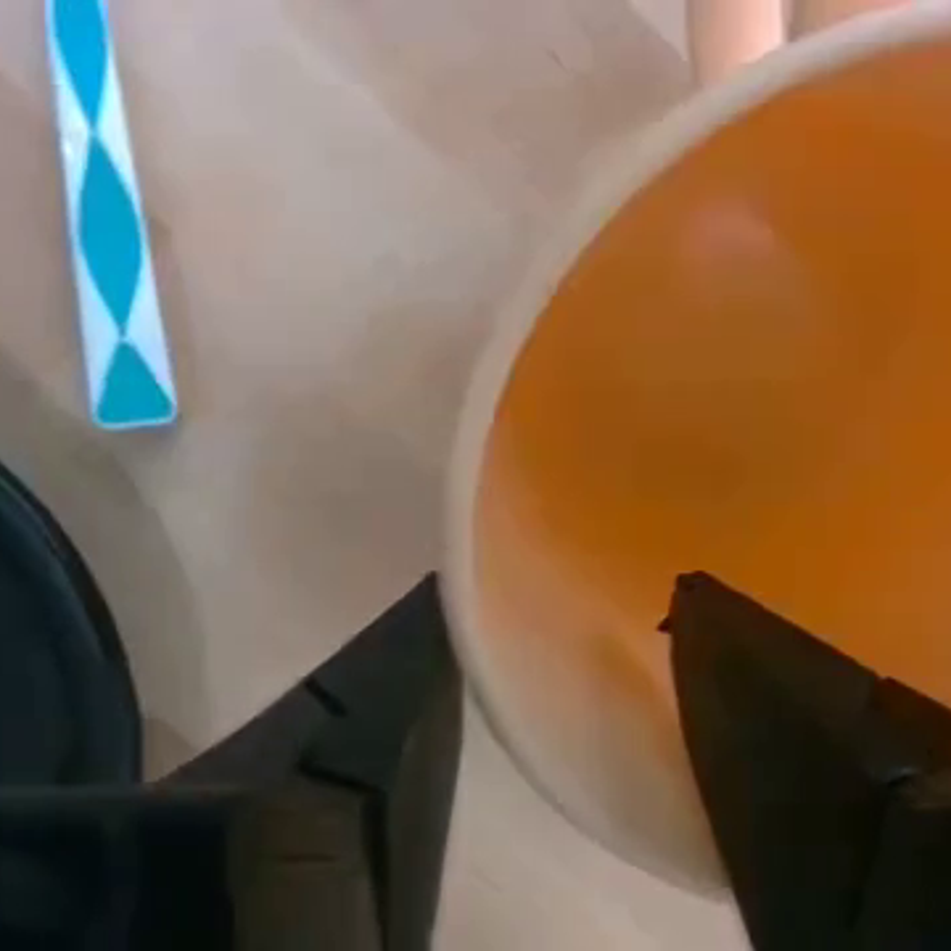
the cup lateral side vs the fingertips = Right
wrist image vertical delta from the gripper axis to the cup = Up: 2.0 centimetres
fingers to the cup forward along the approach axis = 5.0 centimetres
